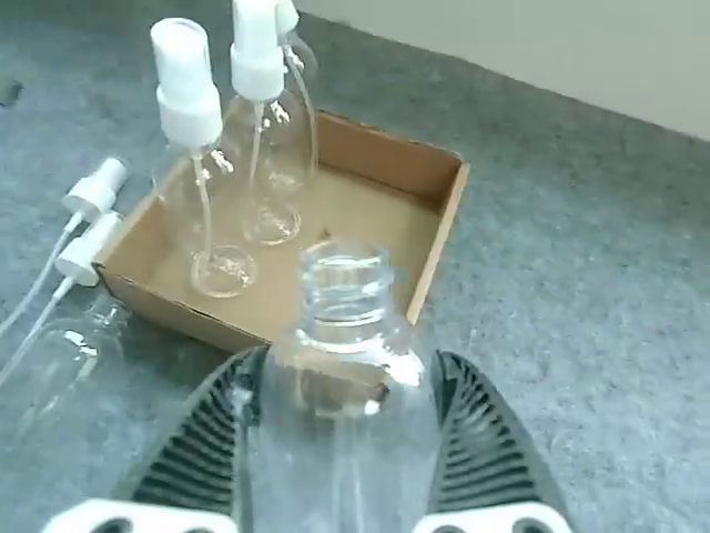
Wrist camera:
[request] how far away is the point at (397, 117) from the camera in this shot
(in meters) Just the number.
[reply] 0.380
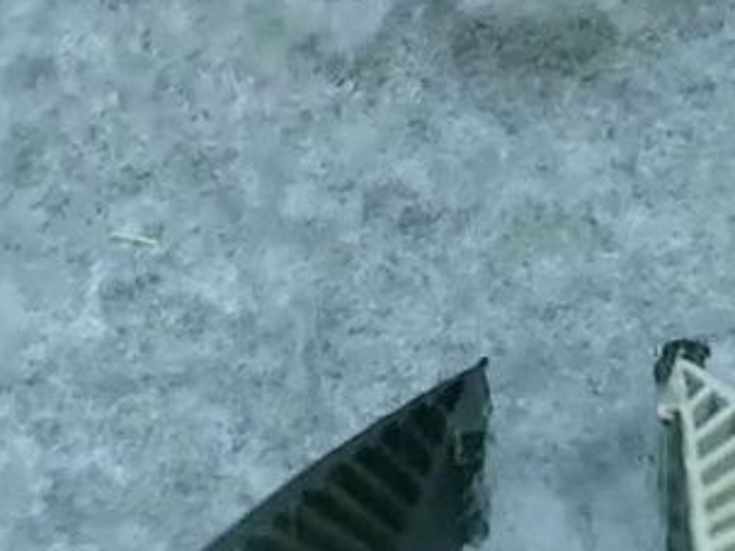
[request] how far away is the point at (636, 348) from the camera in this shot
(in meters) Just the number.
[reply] 0.127
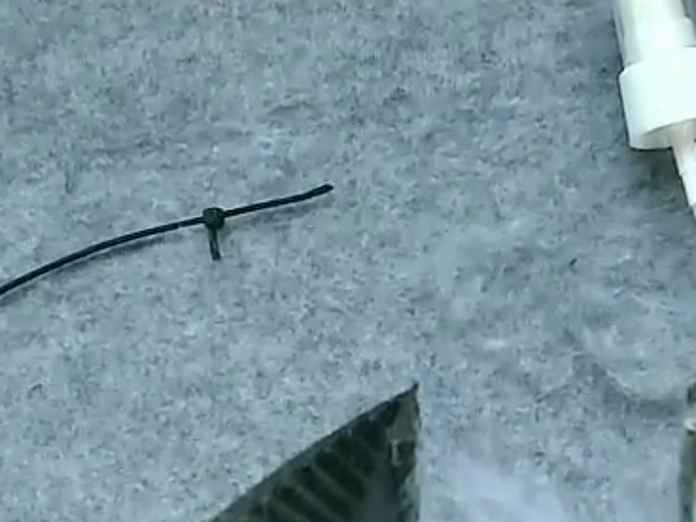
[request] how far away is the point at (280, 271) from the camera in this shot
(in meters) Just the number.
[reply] 0.231
